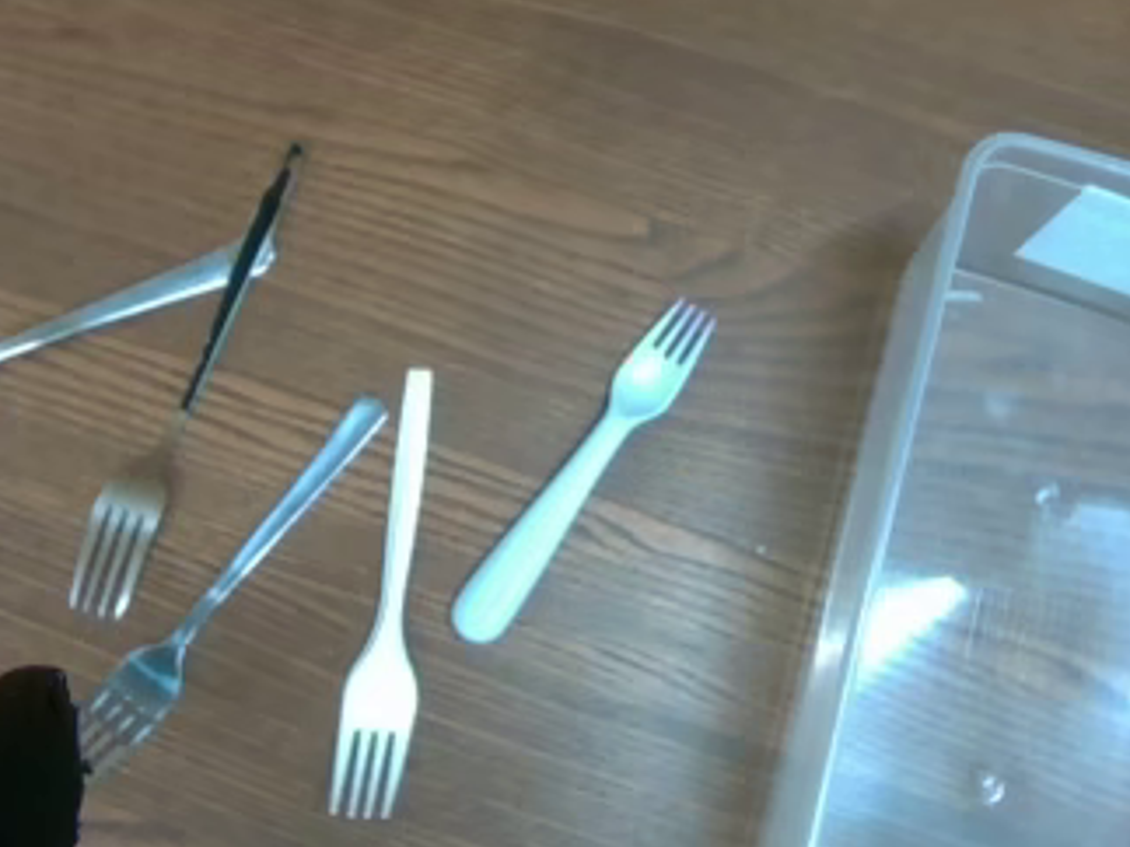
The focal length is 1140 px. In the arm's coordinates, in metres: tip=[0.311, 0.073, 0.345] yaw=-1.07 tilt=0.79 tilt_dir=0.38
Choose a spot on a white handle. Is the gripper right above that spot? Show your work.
White handle: at (498, 589)
Where the gripper would land: (511, 709)
Error right in the image ~ -0.007 m
Error up in the image ~ 0.044 m
Image right, in the arm's axes = (cos(yaw), sin(yaw)) = (cos(-1.07), sin(-1.07)) = (0.480, -0.877)
Image up, in the arm's axes = (-sin(yaw), cos(yaw)) = (0.877, 0.480)
Move = error right * image right + error up * image up = -0.007 * (0.480, -0.877) + 0.044 * (0.877, 0.480) = (0.035, 0.027) m
New position = tip + move = (0.311, 0.073) + (0.035, 0.027) = (0.346, 0.100) m
Length of the move = sqrt(0.035**2 + 0.027**2) = 0.044 m
Lined up (within 0.02 m)? 0.044 >= 0.02, so no
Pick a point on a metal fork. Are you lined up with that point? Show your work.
Metal fork: at (138, 491)
Where the gripper would land: (511, 709)
Error right in the image ~ -0.146 m
Error up in the image ~ 0.077 m
Image right, in the arm's axes = (cos(yaw), sin(yaw)) = (cos(-1.07), sin(-1.07)) = (0.480, -0.877)
Image up, in the arm's axes = (-sin(yaw), cos(yaw)) = (0.877, 0.480)
Move = error right * image right + error up * image up = -0.146 * (0.480, -0.877) + 0.077 * (0.877, 0.480) = (-0.003, 0.165) m
New position = tip + move = (0.311, 0.073) + (-0.003, 0.165) = (0.308, 0.238) m
Length of the move = sqrt((-0.003)**2 + 0.165**2) = 0.165 m
Lined up (within 0.02 m)? 0.165 >= 0.02, so no
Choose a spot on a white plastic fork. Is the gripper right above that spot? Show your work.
White plastic fork: at (379, 684)
Where the gripper would land: (511, 709)
Error right in the image ~ -0.049 m
Error up in the image ~ 0.008 m
Image right, in the arm's axes = (cos(yaw), sin(yaw)) = (cos(-1.07), sin(-1.07)) = (0.480, -0.877)
Image up, in the arm's axes = (-sin(yaw), cos(yaw)) = (0.877, 0.480)
Move = error right * image right + error up * image up = -0.049 * (0.480, -0.877) + 0.008 * (0.877, 0.480) = (-0.017, 0.047) m
New position = tip + move = (0.311, 0.073) + (-0.017, 0.047) = (0.294, 0.120) m
Length of the move = sqrt((-0.017)**2 + 0.047**2) = 0.050 m
Lined up (within 0.02 m)? 0.050 >= 0.02, so no
